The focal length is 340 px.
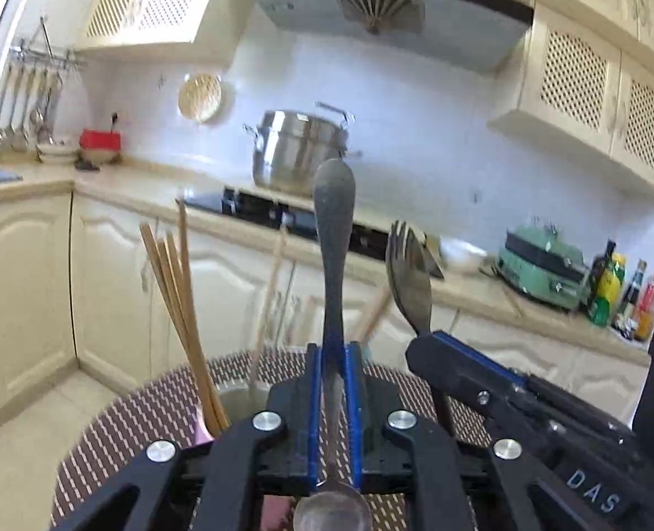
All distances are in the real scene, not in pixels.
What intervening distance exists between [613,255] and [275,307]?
106.0cm

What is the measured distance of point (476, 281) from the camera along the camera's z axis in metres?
0.906

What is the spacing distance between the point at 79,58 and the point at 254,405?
175.0 centimetres

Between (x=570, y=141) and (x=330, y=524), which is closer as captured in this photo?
(x=330, y=524)

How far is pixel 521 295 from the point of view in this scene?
88.3 centimetres

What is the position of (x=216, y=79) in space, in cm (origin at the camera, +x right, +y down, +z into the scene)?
(-46.0, -77.4, 122.4)

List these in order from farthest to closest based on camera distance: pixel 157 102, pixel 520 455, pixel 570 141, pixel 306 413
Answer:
pixel 157 102
pixel 570 141
pixel 306 413
pixel 520 455

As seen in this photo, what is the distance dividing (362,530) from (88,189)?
112.6 cm

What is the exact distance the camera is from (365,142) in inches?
48.29

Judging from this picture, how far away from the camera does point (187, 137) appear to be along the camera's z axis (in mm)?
1352

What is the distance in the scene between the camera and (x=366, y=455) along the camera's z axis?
70mm

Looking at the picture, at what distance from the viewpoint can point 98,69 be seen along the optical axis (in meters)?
1.214

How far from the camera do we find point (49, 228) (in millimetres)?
810

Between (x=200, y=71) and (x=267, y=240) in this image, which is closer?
(x=267, y=240)

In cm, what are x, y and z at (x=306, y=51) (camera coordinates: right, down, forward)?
(-8.4, -85.2, 117.5)

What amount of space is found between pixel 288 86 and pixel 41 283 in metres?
1.163

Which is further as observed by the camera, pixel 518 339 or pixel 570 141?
pixel 570 141

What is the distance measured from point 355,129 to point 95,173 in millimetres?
1011

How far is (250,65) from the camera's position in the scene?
1229 mm

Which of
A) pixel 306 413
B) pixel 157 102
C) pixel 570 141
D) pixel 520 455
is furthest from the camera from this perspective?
pixel 157 102

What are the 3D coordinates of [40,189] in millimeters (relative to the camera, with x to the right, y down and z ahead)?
(-854, -226, 734)

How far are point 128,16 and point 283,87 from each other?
2.527ft

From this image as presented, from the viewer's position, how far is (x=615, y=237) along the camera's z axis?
1104 mm
